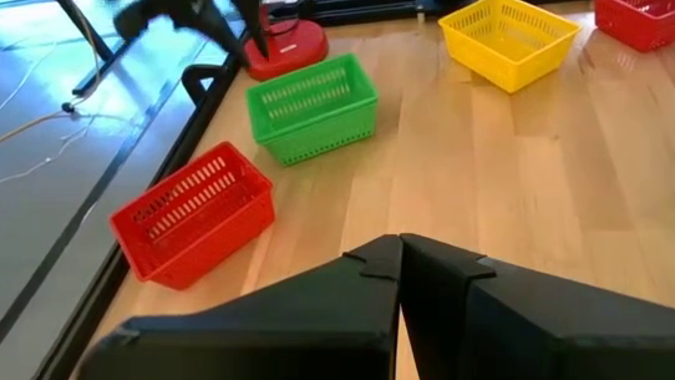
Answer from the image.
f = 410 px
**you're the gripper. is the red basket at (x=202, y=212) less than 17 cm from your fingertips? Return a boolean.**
false

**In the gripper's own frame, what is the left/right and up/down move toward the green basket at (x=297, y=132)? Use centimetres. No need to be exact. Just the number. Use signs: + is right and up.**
-9, -5

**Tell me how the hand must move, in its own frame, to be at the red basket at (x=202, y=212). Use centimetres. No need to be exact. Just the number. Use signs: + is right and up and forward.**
-21, -14, 35

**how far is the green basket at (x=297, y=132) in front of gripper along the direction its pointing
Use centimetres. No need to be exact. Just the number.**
39

